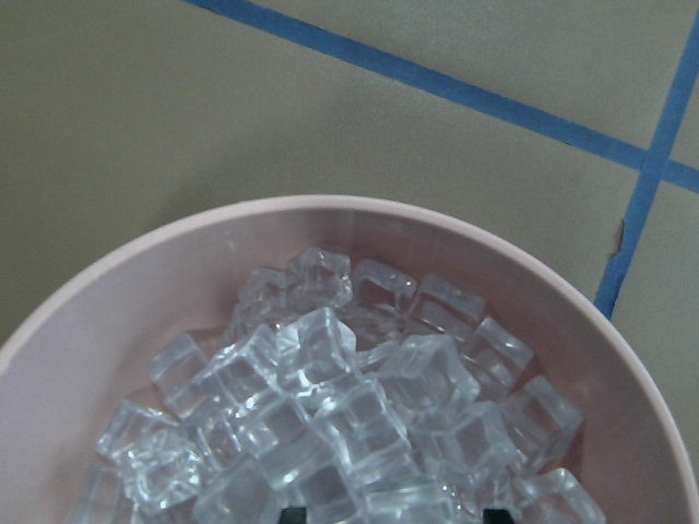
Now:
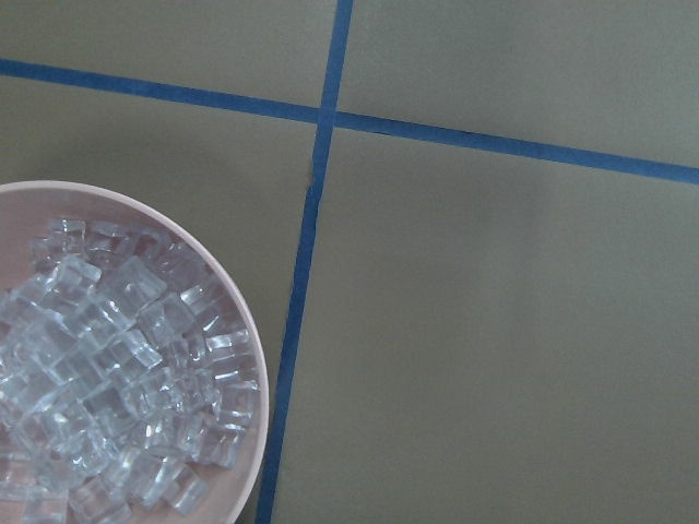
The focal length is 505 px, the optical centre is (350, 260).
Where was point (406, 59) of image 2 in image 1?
out of view
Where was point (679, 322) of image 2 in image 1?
out of view
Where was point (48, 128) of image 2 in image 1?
[269, 101]
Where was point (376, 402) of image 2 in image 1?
out of view
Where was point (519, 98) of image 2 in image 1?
out of view
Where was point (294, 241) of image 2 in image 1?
hidden
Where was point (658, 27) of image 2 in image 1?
out of view
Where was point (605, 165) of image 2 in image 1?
out of view
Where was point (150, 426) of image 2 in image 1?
out of view
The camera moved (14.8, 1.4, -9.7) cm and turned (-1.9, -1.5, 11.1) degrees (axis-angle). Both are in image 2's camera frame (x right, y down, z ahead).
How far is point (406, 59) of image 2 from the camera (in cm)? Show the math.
In image 1: out of view, so can't triangulate
Depth by eye ~ 32.1 cm
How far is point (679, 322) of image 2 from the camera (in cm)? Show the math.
In image 1: out of view, so can't triangulate
Depth by eye ~ 32.6 cm
